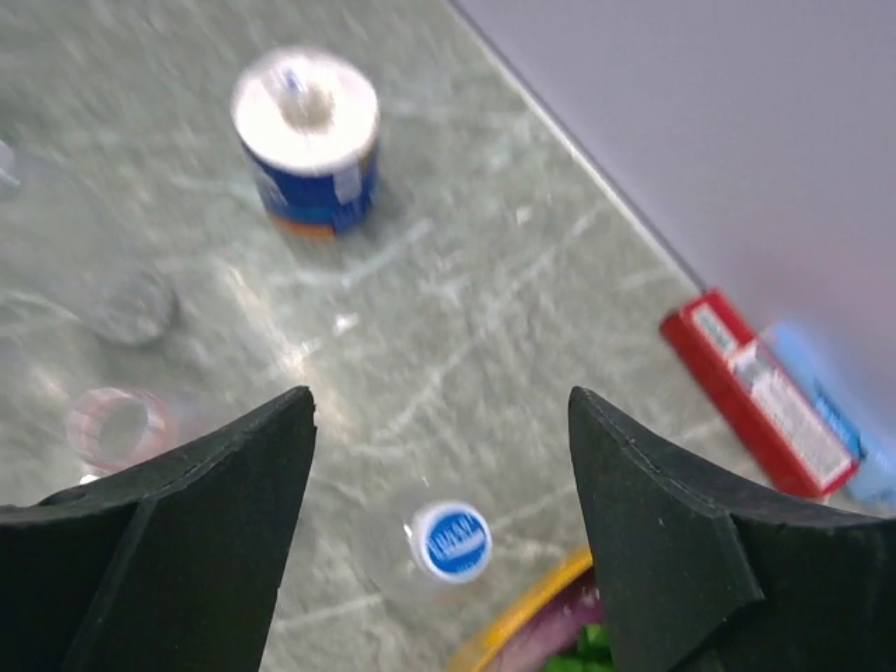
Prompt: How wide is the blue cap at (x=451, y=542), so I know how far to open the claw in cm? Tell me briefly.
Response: 3.4 cm wide.

